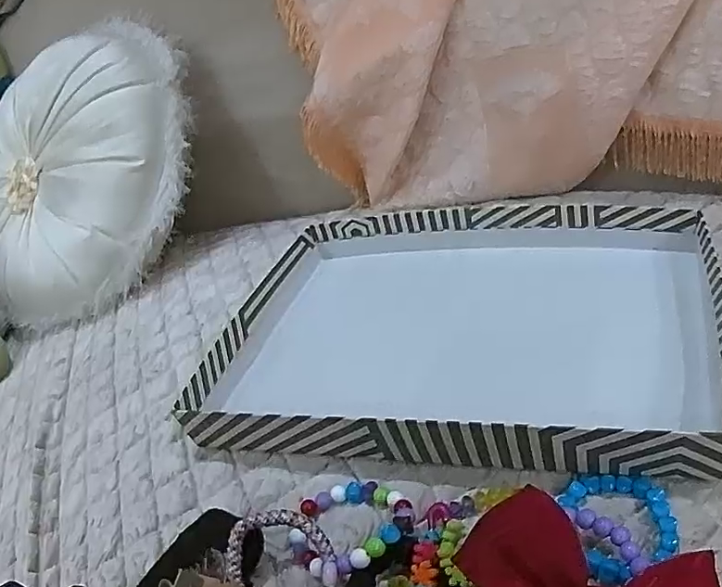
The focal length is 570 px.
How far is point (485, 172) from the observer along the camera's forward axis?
52.4cm

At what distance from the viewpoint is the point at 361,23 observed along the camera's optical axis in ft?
1.65

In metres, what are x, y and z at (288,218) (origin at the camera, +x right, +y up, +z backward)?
(-0.091, 0.096, -0.711)

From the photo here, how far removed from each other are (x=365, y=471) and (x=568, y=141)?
0.34 metres

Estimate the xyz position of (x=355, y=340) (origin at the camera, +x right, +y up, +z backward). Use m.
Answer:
(-0.004, -0.033, -0.406)

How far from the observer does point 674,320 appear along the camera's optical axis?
1.072ft

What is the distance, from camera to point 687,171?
17.22 inches

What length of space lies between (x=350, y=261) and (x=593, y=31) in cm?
28.7

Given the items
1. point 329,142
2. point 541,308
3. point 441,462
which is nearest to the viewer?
point 441,462

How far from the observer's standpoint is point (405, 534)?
24.3 cm

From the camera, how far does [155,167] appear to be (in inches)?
23.32

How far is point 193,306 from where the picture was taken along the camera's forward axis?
55.6 cm

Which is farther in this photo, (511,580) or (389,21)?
(389,21)

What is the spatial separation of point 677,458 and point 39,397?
571 mm

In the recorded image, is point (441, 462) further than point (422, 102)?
No

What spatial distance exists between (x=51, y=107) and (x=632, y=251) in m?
0.64

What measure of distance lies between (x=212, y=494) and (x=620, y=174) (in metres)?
0.43

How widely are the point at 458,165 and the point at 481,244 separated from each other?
11.8 cm

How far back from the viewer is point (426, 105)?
1.764 feet

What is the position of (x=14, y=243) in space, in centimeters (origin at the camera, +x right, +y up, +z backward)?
(-43.5, 9.4, -62.7)

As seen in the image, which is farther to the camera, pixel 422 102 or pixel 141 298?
pixel 141 298

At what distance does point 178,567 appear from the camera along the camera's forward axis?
0.25 meters

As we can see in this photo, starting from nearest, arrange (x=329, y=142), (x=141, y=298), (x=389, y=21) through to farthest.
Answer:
(x=389, y=21), (x=329, y=142), (x=141, y=298)
